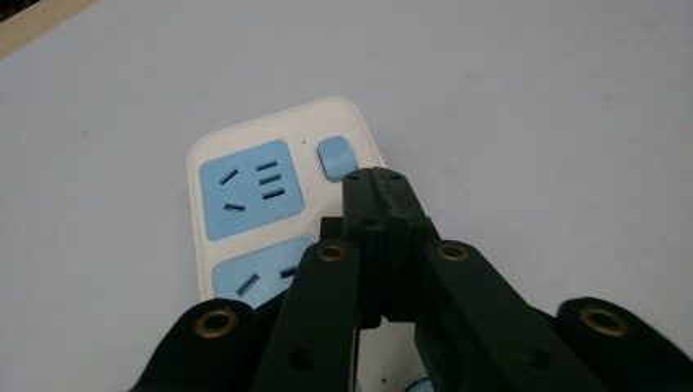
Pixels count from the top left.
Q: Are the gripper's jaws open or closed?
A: The gripper looks closed, with its two fingertips together.
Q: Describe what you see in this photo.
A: A white power strip with light blue socket panels and a blue button lies on a plain pale grey surface. A black gripper with brass-coloured rings at its joints reaches in from the bottom and hides part of the strip. A bit of light wood-coloured edging shows in the top left corner.
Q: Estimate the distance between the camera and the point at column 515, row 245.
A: 13.7 cm
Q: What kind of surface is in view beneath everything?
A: It is a plain, light grey surface.
